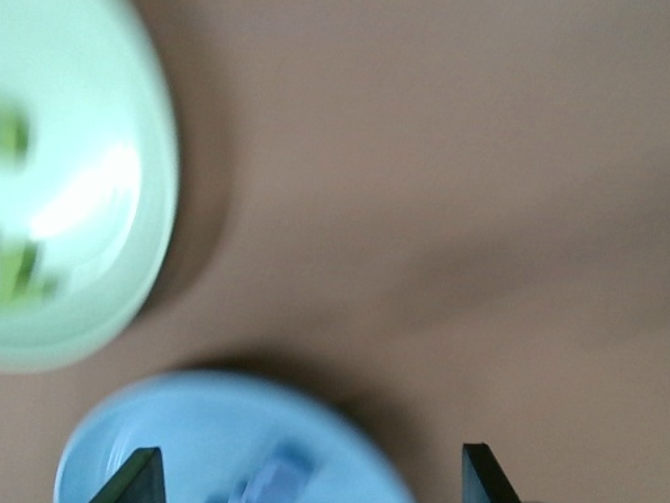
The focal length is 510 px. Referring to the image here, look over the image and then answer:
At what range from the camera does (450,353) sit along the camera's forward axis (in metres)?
0.23

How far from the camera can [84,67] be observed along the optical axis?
22.3 cm

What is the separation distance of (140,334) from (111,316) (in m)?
0.03

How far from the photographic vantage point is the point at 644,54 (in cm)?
18.5

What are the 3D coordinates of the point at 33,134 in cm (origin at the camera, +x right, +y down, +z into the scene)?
(-13.8, -5.4, 23.6)

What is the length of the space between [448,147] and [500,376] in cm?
10.7

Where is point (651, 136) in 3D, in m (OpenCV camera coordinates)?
(0.122, -0.044, 0.192)

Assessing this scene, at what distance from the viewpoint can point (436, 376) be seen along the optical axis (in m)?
0.24

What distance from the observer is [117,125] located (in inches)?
8.94

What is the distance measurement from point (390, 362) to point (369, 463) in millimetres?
46

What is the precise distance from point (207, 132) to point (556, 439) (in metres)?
0.21

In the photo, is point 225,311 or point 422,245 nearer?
point 422,245

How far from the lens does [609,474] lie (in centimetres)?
23.0

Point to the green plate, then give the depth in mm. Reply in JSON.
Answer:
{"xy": [85, 279], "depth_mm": 244}

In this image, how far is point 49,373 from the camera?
283 millimetres

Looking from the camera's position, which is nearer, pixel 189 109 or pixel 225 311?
pixel 189 109

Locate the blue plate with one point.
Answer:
(124, 448)

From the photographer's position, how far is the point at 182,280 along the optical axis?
24.9cm
